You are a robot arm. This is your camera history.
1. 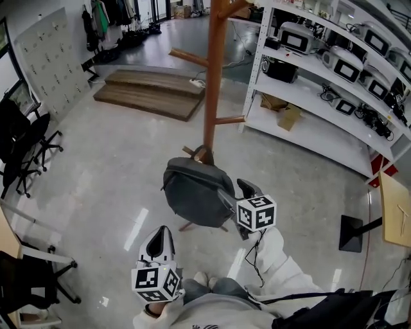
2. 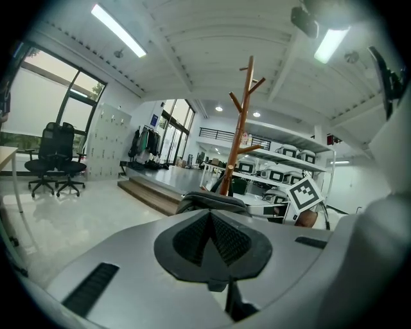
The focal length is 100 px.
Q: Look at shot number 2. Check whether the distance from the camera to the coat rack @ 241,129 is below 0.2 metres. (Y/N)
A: N
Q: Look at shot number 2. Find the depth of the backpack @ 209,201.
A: about 0.29 metres
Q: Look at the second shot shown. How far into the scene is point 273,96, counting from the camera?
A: about 1.57 metres
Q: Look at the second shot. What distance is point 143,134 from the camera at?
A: about 2.89 metres
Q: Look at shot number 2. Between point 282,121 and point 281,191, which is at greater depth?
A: point 282,121
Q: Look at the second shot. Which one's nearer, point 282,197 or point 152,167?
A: point 282,197
